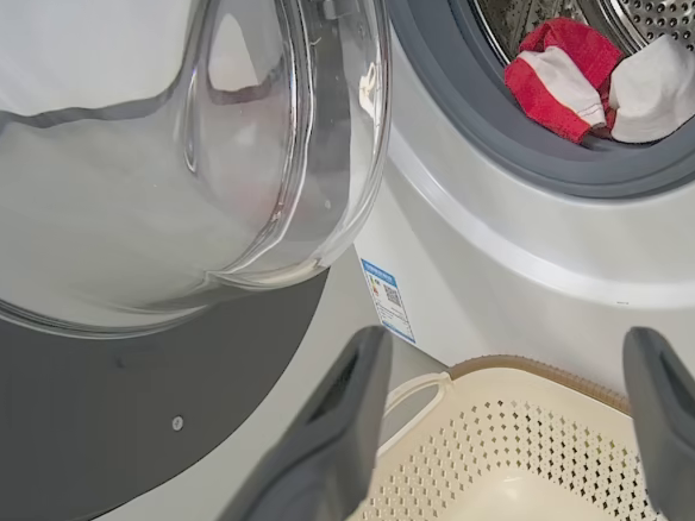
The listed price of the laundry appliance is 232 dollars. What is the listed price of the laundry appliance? The listed price of the laundry appliance is 232 dollars.
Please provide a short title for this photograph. Robotic Gripper Beside an Open Washing Machine
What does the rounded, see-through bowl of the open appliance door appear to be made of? It appears to be made of clear glass or transparent plastic.
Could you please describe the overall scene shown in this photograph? The photograph shows the front of a white washing machine with its round door open and red and white fabric resting at the edge of the drum. A cream-coloured perforated basket sits below the opening. Two grey gripper fingers extend into view from the bottom of the frame.
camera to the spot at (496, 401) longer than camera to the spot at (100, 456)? yes
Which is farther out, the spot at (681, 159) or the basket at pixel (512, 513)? the basket at pixel (512, 513)
